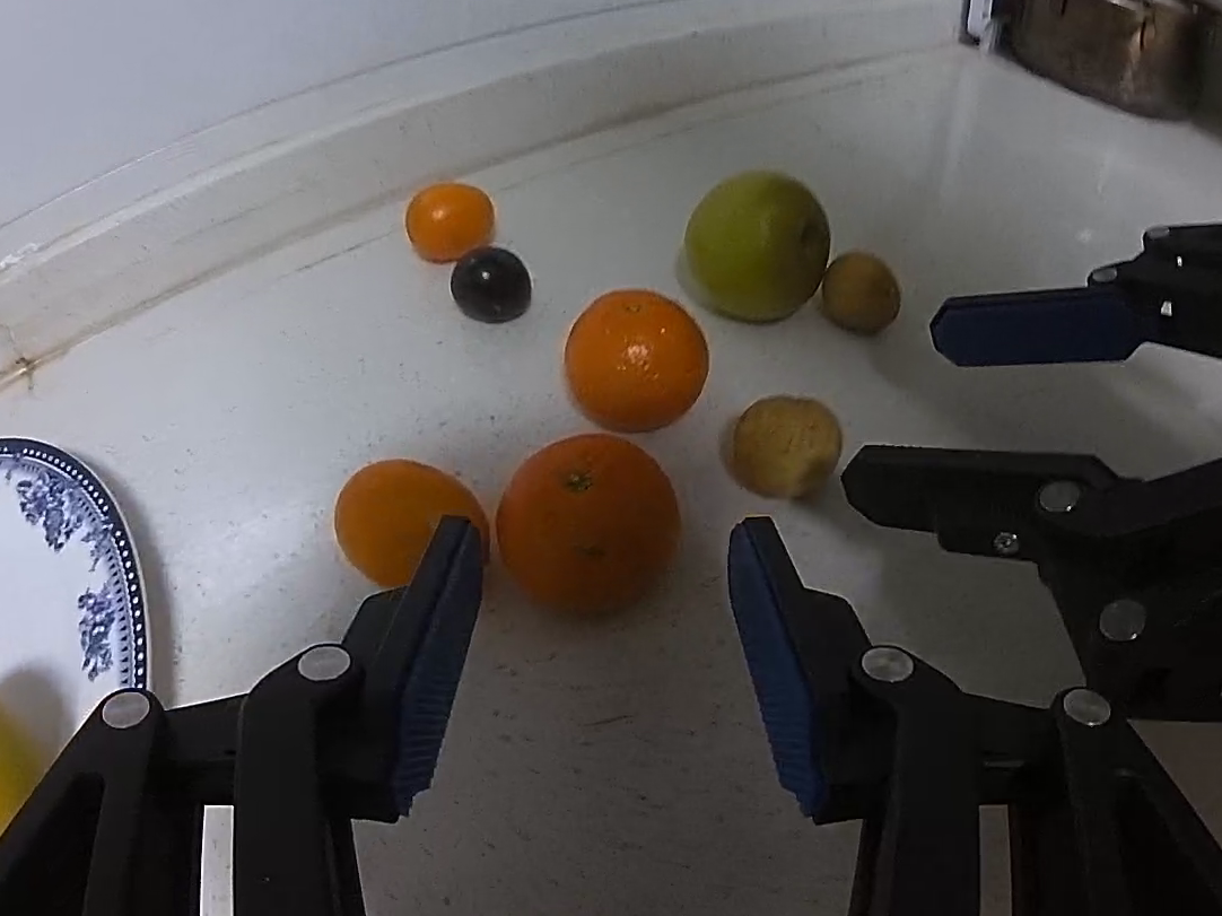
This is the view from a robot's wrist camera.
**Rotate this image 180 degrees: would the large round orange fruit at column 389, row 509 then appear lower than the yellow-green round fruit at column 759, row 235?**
no

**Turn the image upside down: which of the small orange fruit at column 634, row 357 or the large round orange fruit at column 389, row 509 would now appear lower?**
the small orange fruit

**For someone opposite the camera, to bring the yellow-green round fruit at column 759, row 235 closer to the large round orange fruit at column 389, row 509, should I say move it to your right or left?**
right

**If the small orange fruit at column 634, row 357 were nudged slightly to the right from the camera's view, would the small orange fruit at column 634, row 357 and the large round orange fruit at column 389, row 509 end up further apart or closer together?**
further apart

